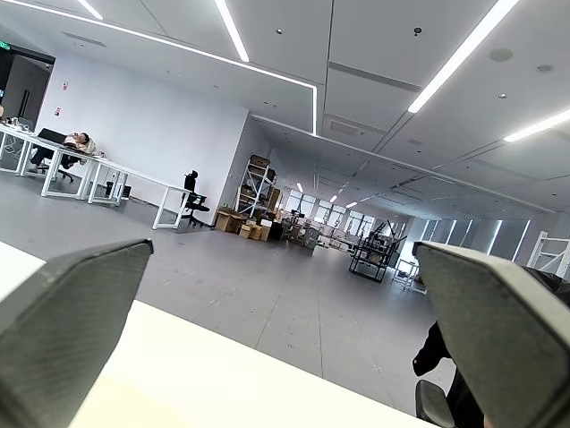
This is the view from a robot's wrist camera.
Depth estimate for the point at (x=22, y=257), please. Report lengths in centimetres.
~47.2 centimetres

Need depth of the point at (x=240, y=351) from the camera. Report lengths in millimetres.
~411 millimetres

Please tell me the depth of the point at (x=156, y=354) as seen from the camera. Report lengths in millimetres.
~346 millimetres

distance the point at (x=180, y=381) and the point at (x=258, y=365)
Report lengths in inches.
~4.6 inches

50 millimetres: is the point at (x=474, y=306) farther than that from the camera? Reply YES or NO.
YES

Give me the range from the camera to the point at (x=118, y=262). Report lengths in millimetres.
~76 millimetres

